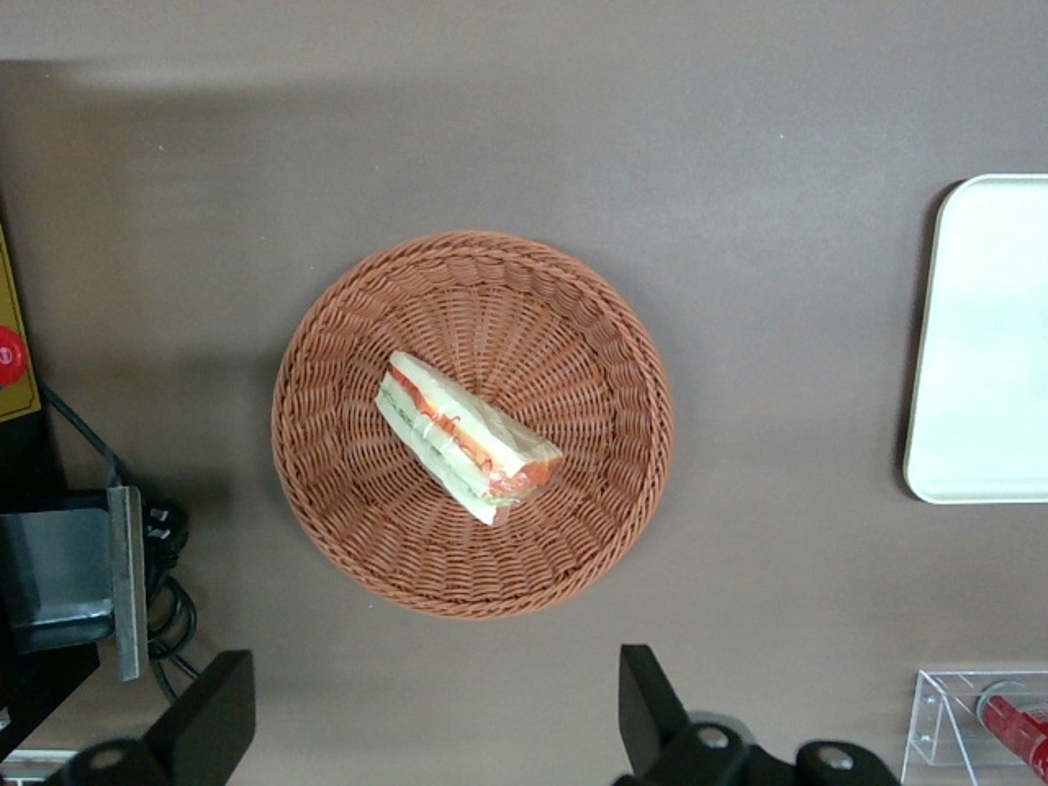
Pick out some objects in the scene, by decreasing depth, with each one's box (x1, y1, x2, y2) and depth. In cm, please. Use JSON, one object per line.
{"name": "clear plastic box", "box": [901, 670, 1048, 786], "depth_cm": 59.4}
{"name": "white rectangular tray", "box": [904, 175, 1048, 504], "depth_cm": 52.9}
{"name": "brown wicker basket", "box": [272, 231, 673, 619], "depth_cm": 48.7}
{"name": "red emergency stop button", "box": [0, 326, 28, 386], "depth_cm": 46.0}
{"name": "wrapped sandwich", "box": [375, 352, 562, 524], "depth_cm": 39.9}

